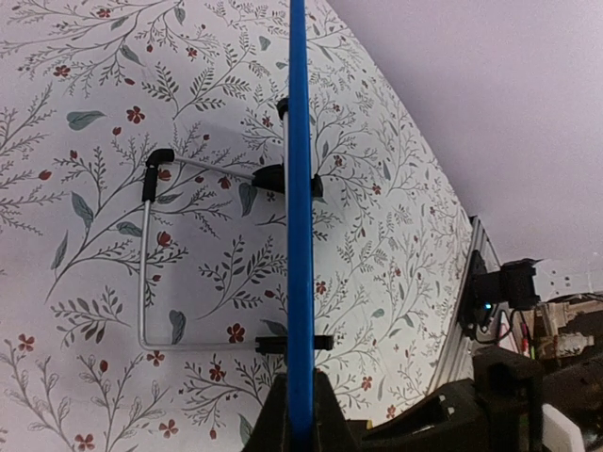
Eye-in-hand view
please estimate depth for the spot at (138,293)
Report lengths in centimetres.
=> Approximately 20.4 cm.
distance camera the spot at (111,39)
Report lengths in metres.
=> Approximately 0.235 m.
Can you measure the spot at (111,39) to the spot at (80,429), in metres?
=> Approximately 0.323 m.
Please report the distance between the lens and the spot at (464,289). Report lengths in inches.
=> Approximately 20.9 in.
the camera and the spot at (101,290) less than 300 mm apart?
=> Yes.
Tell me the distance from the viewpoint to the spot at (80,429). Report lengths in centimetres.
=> Approximately 14.5 cm.
